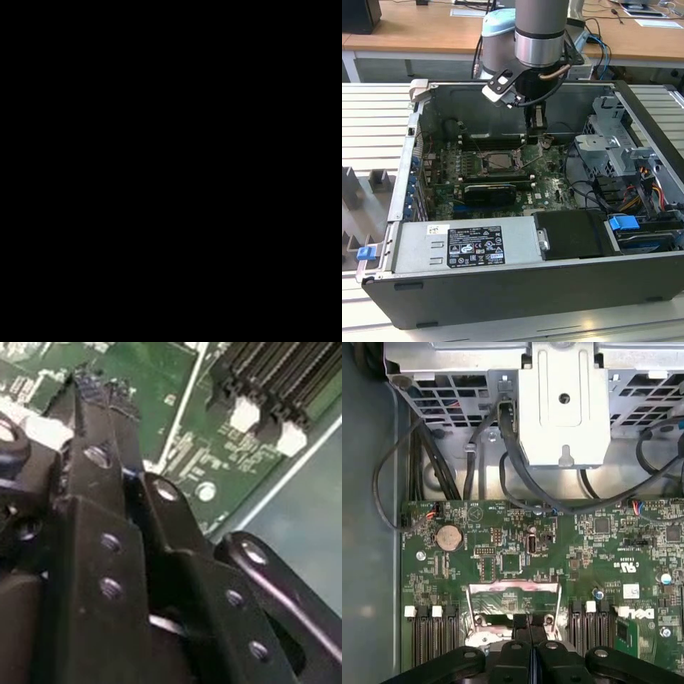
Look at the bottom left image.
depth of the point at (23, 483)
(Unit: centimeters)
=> Close to 11.2 centimeters.
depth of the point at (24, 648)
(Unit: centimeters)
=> Close to 7.4 centimeters.
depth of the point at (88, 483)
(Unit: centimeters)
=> Close to 11.5 centimeters.
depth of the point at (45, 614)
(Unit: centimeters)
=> Close to 7.9 centimeters.
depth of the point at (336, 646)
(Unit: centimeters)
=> Close to 11.2 centimeters.
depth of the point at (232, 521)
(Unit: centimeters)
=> Close to 26.6 centimeters.
